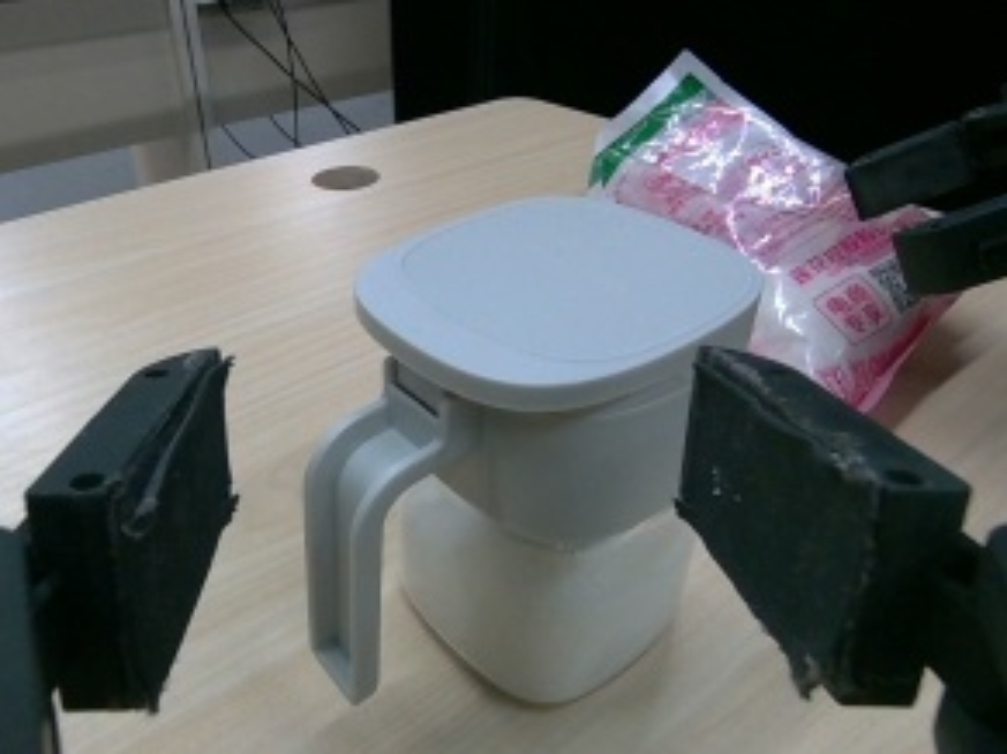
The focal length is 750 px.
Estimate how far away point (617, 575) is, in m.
0.188
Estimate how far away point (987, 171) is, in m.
0.276
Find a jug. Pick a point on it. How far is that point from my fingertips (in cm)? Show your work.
Where the fingertips would meet: pixel (462, 392), depth ≈ 11.4 cm
Jug: pixel (538, 447), depth ≈ 15.3 cm
Forward = object depth - fingertip depth = 15.3 - 11.4 = 3.9 cm
Right of the fingertips ≈ 1.9 cm
Down from the fingertips ≈ 1.4 cm
Distance = √(forward² + right² + down²) = √(3.9² + 1.9² + 1.4²) = 4.6 cm
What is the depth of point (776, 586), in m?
0.080
